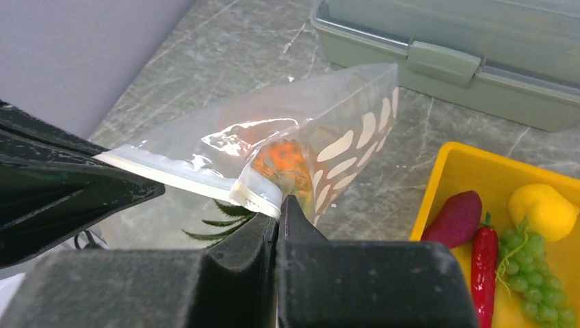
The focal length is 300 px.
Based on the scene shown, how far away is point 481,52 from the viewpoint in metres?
0.389

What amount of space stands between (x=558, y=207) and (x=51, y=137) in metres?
0.495

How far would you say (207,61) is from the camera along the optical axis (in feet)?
2.054

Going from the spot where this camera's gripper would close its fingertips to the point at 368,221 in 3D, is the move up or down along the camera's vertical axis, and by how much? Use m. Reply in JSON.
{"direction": "down", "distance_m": 0.072}

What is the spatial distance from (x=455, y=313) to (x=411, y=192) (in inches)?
18.44

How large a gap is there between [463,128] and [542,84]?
126mm

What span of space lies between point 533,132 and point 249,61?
0.517 m

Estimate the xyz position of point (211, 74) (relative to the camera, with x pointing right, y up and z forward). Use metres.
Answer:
(-0.174, 0.182, 0.612)

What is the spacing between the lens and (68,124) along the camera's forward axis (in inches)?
23.10

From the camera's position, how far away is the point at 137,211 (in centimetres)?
53.8

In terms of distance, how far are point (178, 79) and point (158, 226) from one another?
0.306m

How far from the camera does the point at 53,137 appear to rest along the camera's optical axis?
137 mm

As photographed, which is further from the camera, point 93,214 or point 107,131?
point 107,131

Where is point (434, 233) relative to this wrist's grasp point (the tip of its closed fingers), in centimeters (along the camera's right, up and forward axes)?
(19.7, -7.8, 25.6)

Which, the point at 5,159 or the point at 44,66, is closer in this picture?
the point at 5,159

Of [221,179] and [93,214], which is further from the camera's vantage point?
[93,214]

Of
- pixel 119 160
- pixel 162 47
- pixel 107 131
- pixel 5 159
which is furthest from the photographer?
pixel 162 47

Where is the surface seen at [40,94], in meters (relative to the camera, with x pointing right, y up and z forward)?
(-0.456, 0.121, 0.524)

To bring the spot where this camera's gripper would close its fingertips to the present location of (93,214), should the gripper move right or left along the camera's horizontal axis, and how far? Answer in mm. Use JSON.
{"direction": "left", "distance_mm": 102}

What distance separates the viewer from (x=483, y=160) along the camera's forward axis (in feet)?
1.344

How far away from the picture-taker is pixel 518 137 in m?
0.465

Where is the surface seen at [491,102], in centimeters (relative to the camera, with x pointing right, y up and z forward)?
(29.7, 9.2, 44.5)

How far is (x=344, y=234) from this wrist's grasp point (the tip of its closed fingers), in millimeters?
336

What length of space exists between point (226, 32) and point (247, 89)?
16.3 cm

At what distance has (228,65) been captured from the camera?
0.612 metres

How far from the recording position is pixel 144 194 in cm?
16.7

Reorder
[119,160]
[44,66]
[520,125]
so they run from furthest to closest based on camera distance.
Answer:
[44,66], [520,125], [119,160]
